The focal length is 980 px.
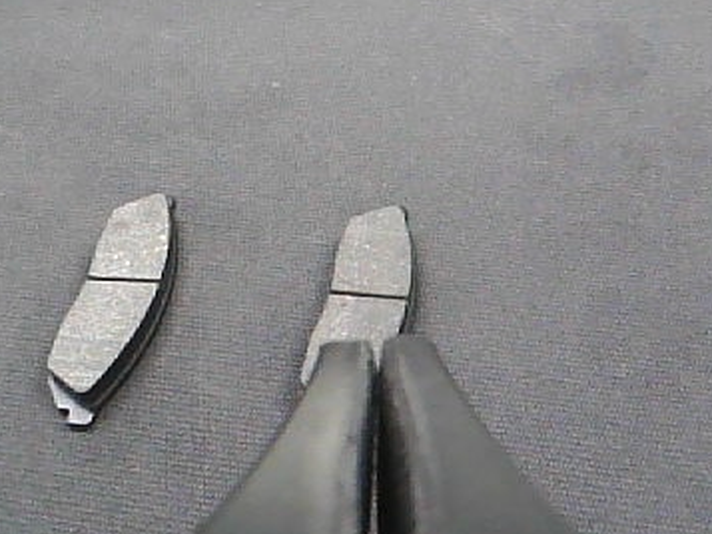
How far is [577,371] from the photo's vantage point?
0.386 m

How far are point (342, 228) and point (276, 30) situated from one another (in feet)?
0.497

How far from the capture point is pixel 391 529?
0.096 m

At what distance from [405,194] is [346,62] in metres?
0.101

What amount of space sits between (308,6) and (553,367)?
0.266 m

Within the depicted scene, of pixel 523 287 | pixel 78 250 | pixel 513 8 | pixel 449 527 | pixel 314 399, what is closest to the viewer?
pixel 449 527

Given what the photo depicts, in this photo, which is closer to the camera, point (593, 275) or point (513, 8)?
point (593, 275)

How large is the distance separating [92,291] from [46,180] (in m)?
0.090

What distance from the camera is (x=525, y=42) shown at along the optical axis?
511 millimetres

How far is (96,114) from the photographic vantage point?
503 millimetres

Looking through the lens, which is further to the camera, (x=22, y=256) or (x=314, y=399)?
(x=22, y=256)

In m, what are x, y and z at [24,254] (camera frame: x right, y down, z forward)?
(-0.149, -0.006, 0.449)

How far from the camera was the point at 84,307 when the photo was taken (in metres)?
0.411

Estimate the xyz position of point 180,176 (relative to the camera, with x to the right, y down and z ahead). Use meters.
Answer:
(-0.084, -0.043, 0.470)

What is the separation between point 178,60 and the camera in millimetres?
525

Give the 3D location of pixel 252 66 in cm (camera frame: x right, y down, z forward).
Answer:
(-5.6, -10.7, 51.7)

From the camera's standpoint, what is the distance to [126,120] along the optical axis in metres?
0.498

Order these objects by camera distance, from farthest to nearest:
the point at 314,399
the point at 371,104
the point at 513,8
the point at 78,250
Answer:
1. the point at 513,8
2. the point at 371,104
3. the point at 78,250
4. the point at 314,399

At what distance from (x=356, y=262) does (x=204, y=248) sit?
0.243 ft

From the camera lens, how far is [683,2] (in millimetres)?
520

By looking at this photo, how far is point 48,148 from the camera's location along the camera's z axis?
49.0cm

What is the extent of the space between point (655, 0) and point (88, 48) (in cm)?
31.1

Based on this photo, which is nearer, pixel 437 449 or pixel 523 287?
pixel 437 449
